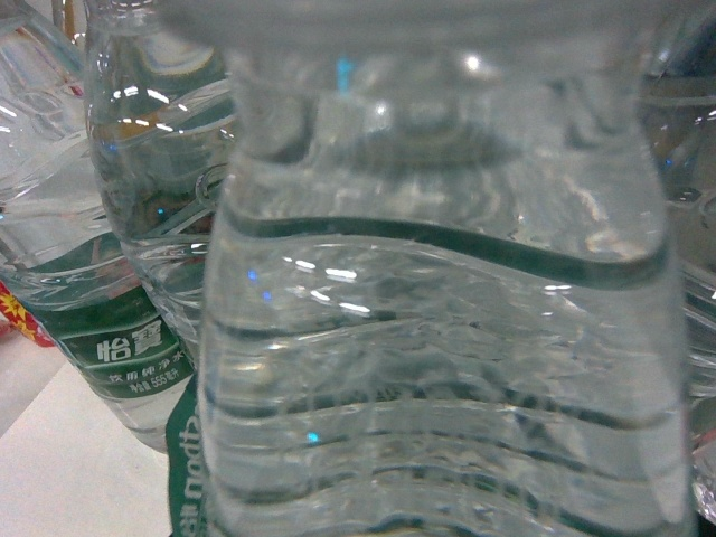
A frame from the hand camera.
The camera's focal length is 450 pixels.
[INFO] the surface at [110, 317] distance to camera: 159 millimetres
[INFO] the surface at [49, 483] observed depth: 232 millimetres
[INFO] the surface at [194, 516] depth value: 88 millimetres
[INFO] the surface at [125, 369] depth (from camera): 177 millimetres
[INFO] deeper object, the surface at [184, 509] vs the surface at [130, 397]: The surface at [130, 397]
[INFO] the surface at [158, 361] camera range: 180 millimetres
